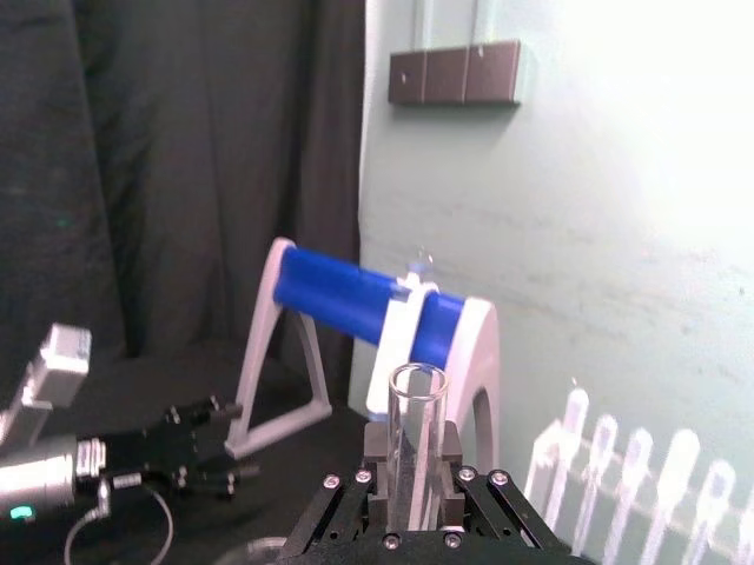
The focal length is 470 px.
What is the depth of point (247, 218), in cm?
90.7
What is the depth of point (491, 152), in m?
0.796
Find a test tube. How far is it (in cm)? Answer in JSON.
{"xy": [417, 383], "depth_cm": 13.8}
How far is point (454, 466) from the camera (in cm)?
14.2
